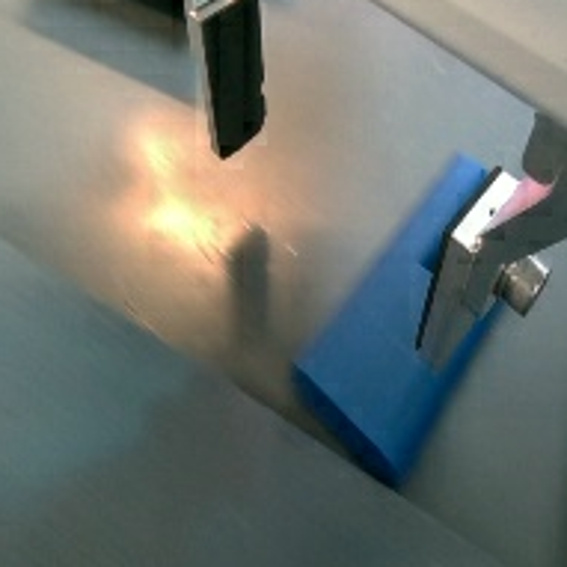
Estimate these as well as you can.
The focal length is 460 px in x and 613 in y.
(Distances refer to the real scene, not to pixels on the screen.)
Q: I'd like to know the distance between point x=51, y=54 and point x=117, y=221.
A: I'd say 0.099 m.
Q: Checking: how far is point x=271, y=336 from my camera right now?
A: Close to 0.158 m.
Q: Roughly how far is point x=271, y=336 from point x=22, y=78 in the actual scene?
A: Straight line: 0.163 m.
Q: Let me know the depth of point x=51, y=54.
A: Approximately 0.238 m.
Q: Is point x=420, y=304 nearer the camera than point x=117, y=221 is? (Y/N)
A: Y
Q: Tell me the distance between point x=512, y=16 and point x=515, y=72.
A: 0.006 m
